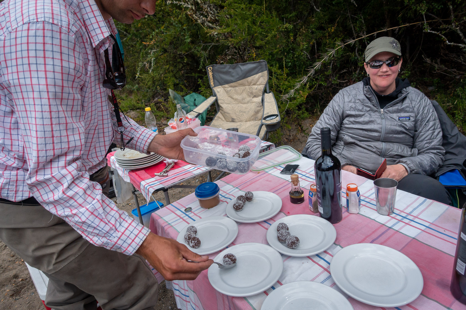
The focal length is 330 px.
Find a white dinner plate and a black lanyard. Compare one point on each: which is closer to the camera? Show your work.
White dinner plate: at (246, 270), depth ≈ 87.2 cm
Black lanyard: at (119, 122), depth ≈ 126.7 cm
Comparison: 87.2 < 126.7
Closer to the camera: white dinner plate
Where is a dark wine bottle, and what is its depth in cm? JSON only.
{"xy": [329, 181], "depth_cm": 94.5}
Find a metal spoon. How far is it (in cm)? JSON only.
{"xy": [220, 265], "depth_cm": 87.8}
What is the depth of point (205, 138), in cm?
145.9
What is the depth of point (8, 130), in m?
0.862
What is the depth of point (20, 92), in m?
0.780
